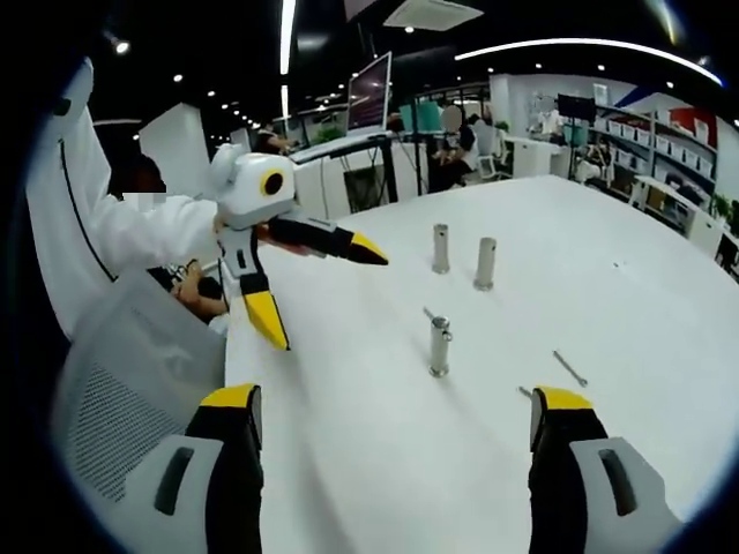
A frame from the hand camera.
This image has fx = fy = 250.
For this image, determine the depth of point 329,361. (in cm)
Maybe 23.4 cm.

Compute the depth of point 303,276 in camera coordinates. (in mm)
373 mm.

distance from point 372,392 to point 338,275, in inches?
Approximately 8.0 in.

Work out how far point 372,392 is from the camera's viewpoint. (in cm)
I'd estimate 20.1 cm.

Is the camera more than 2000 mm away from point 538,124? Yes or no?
Yes.

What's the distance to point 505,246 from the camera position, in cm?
Point 505,246 sits about 36.9 cm away.

